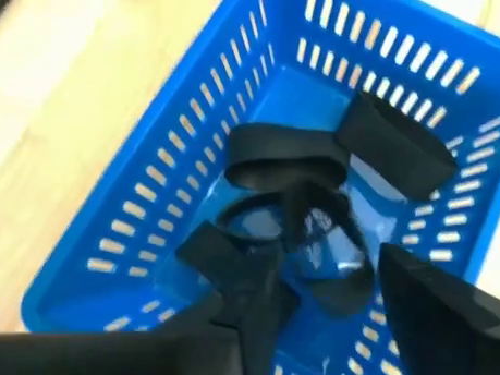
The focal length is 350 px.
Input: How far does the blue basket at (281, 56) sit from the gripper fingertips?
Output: 104mm
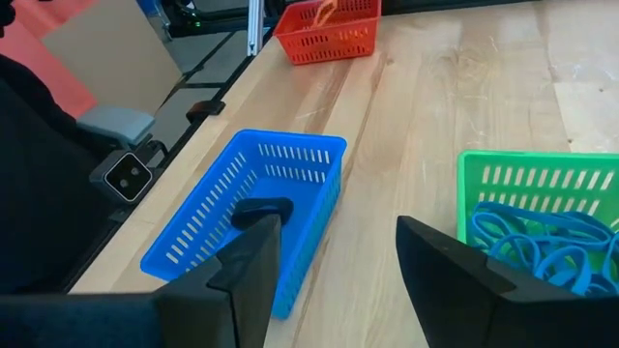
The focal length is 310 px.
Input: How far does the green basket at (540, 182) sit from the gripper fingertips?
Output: 187mm
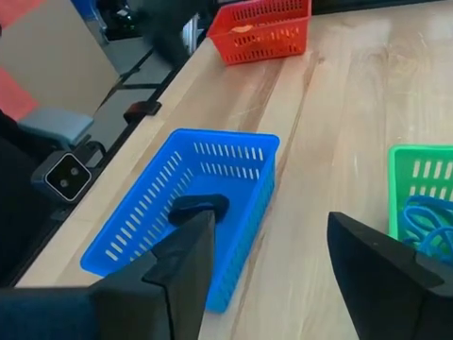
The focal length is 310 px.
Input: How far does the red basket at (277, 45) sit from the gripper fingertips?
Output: 391mm
